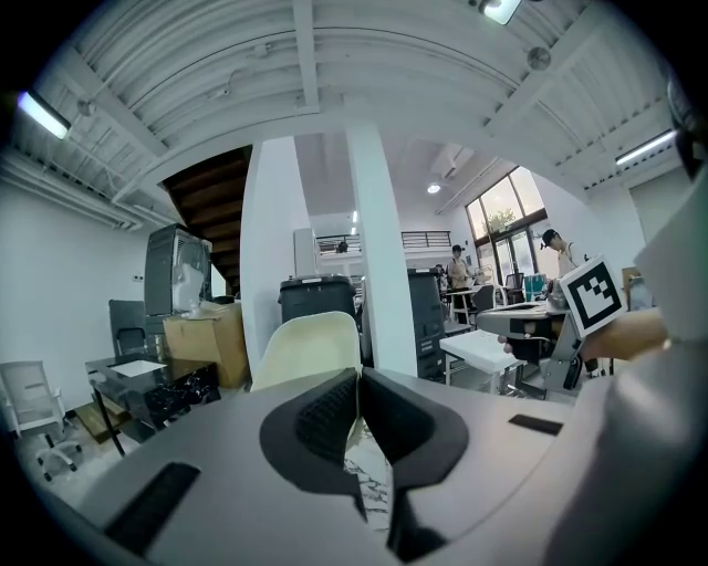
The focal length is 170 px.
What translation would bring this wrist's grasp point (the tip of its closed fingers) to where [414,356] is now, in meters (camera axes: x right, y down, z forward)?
(0.311, 0.347, 0.750)

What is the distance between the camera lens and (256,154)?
3.763ft

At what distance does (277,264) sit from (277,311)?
1.522 feet

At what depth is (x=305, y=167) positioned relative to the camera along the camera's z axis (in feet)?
13.134

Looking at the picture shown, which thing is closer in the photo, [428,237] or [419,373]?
[419,373]

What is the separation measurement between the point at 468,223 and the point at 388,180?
698.4cm

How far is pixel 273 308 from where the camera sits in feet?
4.446

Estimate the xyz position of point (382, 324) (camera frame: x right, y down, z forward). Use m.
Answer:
(0.134, 0.210, 0.860)

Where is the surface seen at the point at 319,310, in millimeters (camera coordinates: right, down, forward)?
(-264, 180, 1151)

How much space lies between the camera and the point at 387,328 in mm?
860

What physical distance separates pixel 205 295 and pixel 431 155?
20.968ft

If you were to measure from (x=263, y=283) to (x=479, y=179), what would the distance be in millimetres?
6924

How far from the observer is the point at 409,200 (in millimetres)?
5948

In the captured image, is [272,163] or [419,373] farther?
[272,163]

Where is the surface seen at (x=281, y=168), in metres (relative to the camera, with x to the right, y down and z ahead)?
(-0.948, -1.469, 1.759)

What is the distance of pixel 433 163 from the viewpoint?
177.23 inches

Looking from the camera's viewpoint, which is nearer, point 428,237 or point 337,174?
point 337,174

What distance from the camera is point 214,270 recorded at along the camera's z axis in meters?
2.321

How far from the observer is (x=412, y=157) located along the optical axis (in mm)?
4318

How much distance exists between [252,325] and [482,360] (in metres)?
1.376

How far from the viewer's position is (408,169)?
4.851 metres

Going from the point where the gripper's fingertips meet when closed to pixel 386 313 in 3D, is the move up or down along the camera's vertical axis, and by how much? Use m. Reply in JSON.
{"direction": "down", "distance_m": 0.099}

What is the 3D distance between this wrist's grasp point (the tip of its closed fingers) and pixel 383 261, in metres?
0.811

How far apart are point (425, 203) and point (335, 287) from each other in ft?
21.108

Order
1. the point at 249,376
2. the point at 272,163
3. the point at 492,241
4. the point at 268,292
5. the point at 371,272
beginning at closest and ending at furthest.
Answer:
the point at 371,272 < the point at 249,376 < the point at 268,292 < the point at 272,163 < the point at 492,241

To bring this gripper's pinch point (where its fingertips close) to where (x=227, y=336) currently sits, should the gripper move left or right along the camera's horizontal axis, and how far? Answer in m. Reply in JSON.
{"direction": "left", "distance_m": 0.818}

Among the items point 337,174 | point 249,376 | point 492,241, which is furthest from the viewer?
point 492,241
